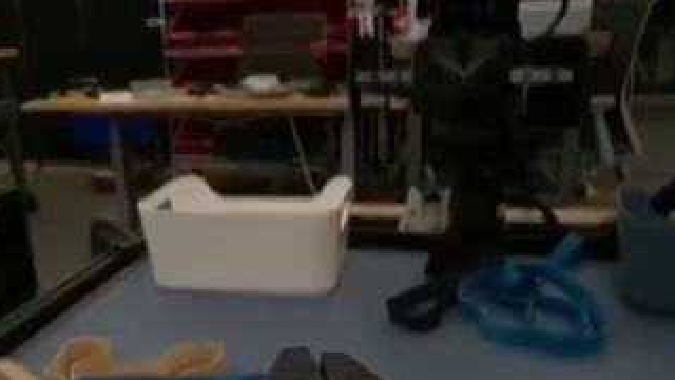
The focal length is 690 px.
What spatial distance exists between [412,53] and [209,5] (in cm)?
284.9

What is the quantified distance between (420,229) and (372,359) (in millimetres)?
287

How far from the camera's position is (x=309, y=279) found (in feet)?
2.05

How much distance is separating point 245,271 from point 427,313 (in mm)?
175

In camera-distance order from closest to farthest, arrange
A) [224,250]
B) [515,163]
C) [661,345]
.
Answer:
[661,345] < [224,250] < [515,163]

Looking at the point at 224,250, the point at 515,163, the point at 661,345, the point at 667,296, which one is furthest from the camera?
the point at 515,163

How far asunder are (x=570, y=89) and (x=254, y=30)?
268.1cm

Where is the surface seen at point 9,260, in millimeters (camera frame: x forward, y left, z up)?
(2390, 1209, -255)

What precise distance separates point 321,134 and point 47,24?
1.91 metres

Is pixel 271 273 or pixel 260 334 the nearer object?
pixel 260 334

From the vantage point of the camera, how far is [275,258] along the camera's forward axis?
0.62 metres

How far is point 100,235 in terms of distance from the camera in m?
0.75

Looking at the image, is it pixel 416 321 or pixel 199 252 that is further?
pixel 199 252

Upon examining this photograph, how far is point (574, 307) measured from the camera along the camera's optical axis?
0.57m

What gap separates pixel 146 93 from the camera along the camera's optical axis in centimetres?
320.6

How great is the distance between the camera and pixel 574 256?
0.69 m

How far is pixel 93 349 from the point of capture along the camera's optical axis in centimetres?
51.0

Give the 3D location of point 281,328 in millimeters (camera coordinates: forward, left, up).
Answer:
(561, 47, -116)

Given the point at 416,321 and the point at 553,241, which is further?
the point at 553,241

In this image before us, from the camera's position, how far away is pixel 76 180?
455.2cm

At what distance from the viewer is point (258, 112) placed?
9.036ft

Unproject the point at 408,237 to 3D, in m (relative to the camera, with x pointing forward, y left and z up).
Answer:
(0.760, -0.075, -0.053)

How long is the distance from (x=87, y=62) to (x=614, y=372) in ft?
12.62
